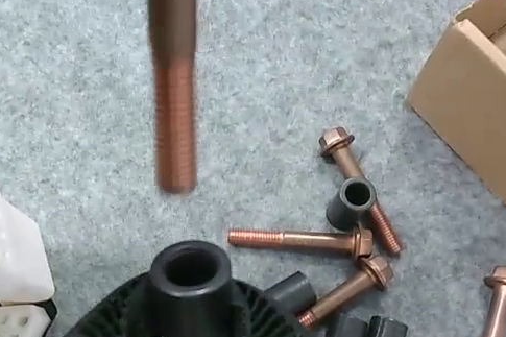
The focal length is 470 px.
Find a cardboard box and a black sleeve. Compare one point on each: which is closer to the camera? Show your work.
Cardboard box: at (502, 122), depth ≈ 22.0 cm
Black sleeve: at (193, 314), depth ≈ 11.8 cm
Comparison: 11.8 < 22.0
Closer to the camera: black sleeve
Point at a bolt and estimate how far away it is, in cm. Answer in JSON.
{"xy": [175, 100], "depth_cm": 10.7}
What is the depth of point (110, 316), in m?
0.113
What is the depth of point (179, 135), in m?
0.109
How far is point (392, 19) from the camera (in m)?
0.288
